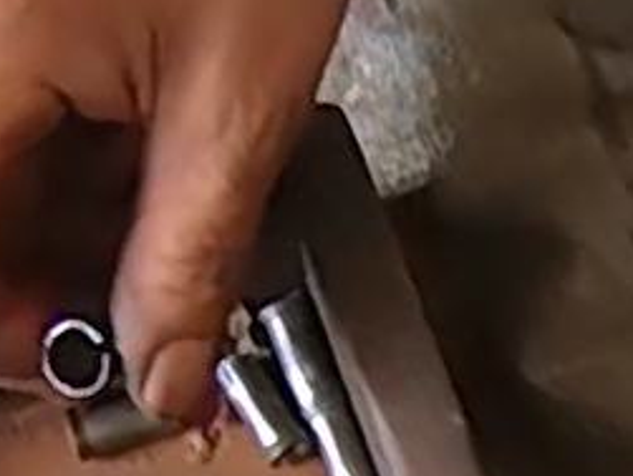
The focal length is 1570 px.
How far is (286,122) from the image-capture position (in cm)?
26.2

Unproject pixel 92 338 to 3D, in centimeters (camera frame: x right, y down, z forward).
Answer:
(-3.8, 1.7, 26.8)

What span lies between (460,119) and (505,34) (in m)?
0.023

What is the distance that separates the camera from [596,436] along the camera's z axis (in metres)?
0.349

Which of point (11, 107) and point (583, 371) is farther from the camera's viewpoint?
point (583, 371)

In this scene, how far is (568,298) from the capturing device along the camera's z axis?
35.5 cm

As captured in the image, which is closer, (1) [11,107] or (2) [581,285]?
(1) [11,107]

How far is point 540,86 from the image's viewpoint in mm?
362

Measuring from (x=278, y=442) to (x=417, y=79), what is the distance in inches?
3.53

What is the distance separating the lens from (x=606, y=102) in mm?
358

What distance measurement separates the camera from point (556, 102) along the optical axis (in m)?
0.361

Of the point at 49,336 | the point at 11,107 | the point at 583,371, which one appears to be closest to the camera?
the point at 11,107

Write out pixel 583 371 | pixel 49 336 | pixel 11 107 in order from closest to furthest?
pixel 11 107, pixel 49 336, pixel 583 371

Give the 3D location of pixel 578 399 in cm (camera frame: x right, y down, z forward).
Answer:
(6.0, 3.7, 35.2)

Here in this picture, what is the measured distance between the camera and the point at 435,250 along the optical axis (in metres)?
0.369

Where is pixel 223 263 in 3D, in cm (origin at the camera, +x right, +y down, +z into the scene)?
(-1.6, 0.4, 26.5)

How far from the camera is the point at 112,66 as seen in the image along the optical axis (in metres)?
0.255

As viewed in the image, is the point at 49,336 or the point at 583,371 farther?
the point at 583,371

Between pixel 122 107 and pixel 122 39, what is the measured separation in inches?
0.48

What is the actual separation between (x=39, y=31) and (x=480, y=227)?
0.149m

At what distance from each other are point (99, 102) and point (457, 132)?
124 mm

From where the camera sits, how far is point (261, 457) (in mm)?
346
